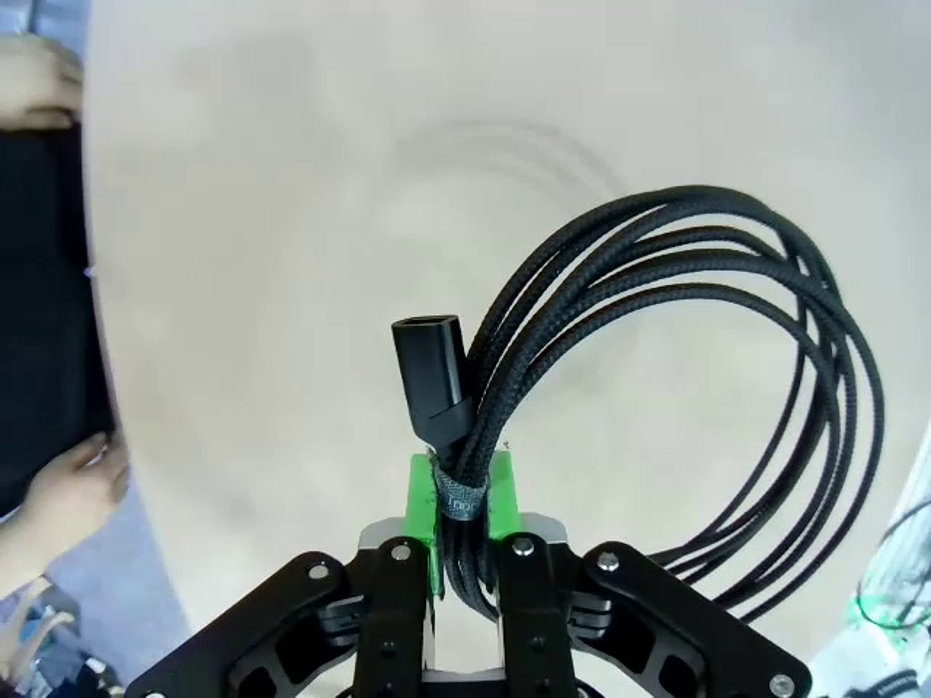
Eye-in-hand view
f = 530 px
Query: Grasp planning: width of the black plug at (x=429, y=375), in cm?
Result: I'd estimate 1.6 centimetres.
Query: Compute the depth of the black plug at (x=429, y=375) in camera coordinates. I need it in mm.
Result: Close to 125 millimetres.
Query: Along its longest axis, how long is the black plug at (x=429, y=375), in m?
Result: Best guess, 0.036 metres.
